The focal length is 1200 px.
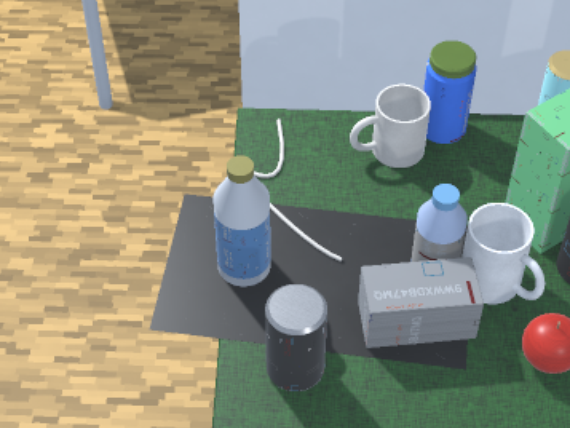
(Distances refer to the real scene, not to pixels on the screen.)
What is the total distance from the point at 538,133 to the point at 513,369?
26.9 cm

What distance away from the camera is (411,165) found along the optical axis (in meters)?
1.56

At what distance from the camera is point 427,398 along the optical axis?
134.2 centimetres

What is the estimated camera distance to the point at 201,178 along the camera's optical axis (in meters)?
2.37

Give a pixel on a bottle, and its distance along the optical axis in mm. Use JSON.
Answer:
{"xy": [439, 225], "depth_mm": 1361}

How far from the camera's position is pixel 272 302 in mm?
1275

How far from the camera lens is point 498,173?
1.55 metres

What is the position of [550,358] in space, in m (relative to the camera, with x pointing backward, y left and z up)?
(-1.322, -0.291, -0.159)

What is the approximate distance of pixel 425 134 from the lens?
1.54m

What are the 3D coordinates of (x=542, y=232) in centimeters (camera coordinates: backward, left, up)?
(-144.5, -30.9, -2.2)

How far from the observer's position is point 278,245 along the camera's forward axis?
4.851 feet

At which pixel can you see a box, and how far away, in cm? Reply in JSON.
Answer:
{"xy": [419, 302], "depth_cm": 133.7}

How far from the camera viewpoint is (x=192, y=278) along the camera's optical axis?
1.45 m

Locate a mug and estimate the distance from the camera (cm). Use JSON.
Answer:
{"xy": [502, 265], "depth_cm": 136.5}

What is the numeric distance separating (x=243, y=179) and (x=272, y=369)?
21.3 centimetres
